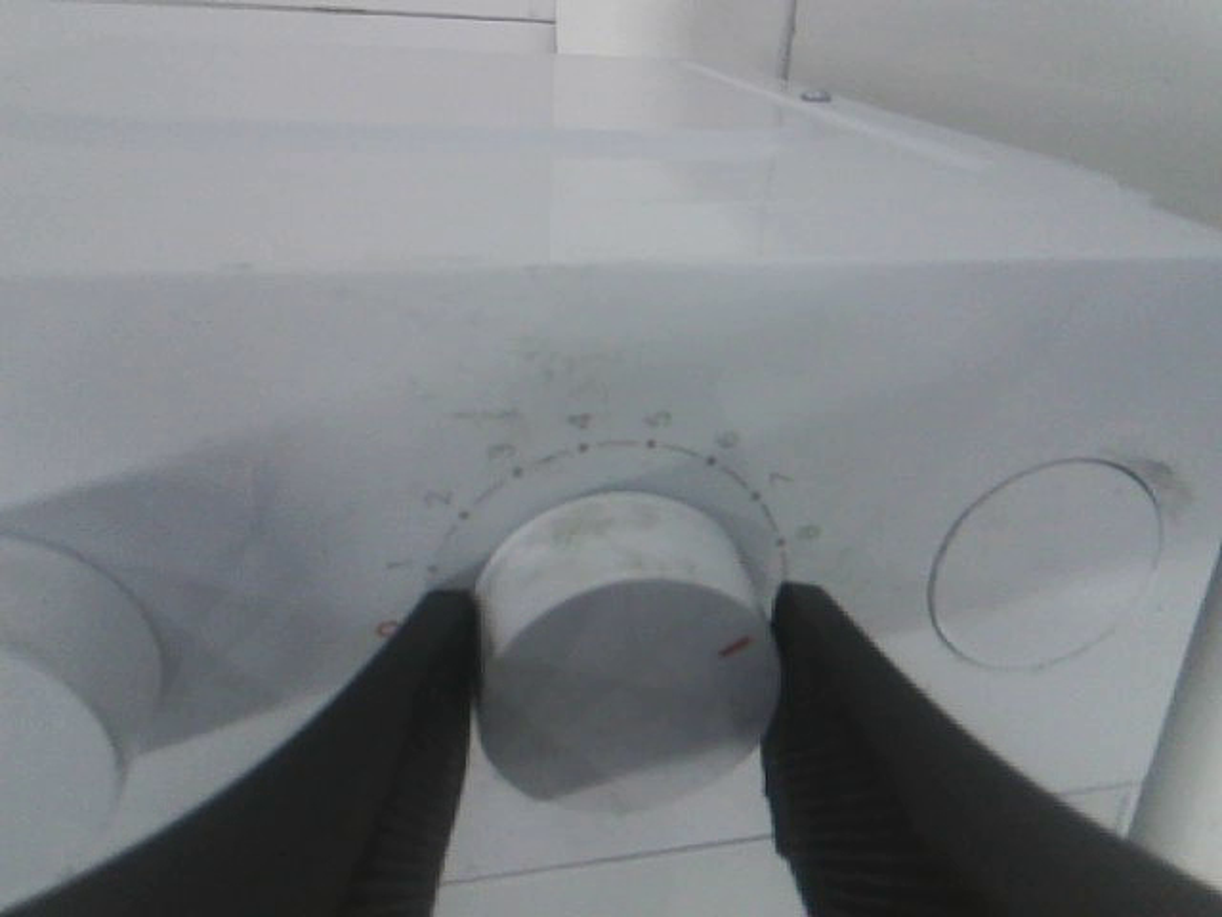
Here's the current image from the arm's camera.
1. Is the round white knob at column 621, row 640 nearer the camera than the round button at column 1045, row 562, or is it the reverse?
The round white knob.
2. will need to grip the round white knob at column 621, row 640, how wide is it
0.03 meters.
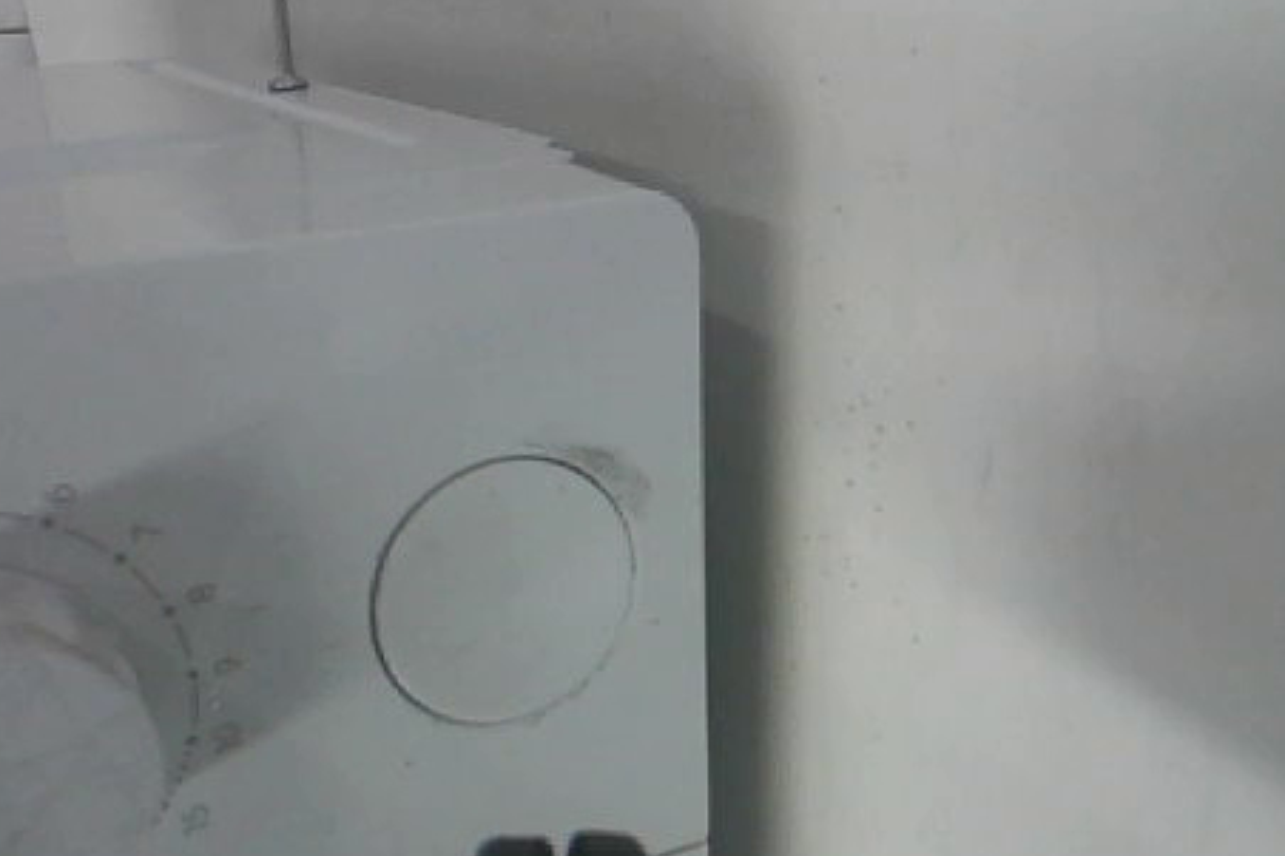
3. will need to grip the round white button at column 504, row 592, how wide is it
0.04 meters.
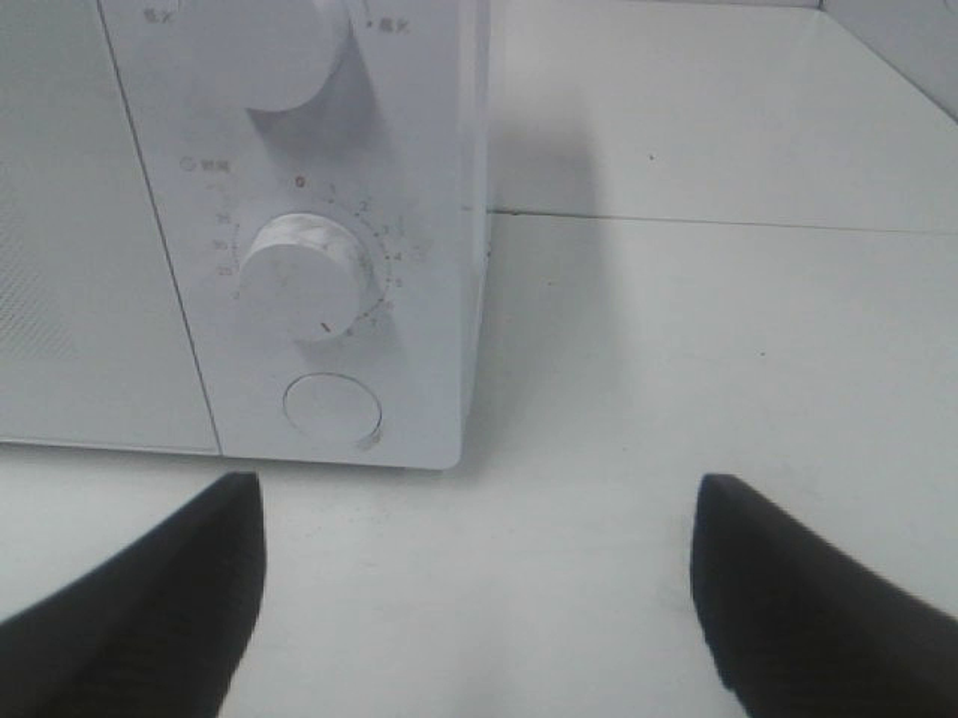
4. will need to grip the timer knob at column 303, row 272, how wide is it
0.04 meters.
